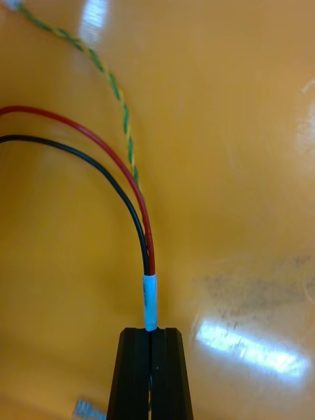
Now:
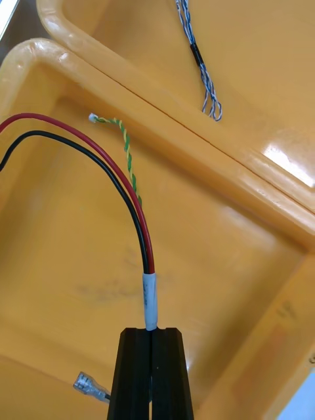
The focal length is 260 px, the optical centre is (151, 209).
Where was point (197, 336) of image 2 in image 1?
out of view
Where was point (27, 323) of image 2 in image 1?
[96, 355]
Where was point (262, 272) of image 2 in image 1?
out of view
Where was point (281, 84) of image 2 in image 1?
out of view
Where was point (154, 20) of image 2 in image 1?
out of view
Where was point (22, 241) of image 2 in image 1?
[60, 169]
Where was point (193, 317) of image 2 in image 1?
out of view
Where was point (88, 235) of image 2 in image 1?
[234, 135]
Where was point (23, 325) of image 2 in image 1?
[87, 358]
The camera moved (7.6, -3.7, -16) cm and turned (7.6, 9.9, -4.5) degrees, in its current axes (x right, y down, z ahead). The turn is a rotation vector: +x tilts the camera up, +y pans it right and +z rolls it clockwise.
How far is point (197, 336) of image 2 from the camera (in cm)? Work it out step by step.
Match in image 1: out of view, so can't triangulate
Depth by eye: about 28.7 cm
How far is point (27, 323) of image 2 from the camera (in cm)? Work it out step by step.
Match in image 1: (96, 355)
Lens distortion: small
With the camera's turn undone = (96, 355) rotated by (-7.6, -9.9, 4.5) degrees = (24, 408)
Disparity in y = 408 - 323 = 85 px
Pixels from centre = 408 - 209 = 199 px
Depth = (focal length * move down - pixels from centre * move ahead) / disparity = (260 * (-3.7) - 199 * (-16)) / 85 = (-962 - (-3184)) / 85 = 2222 / 85 = 26.1 cm
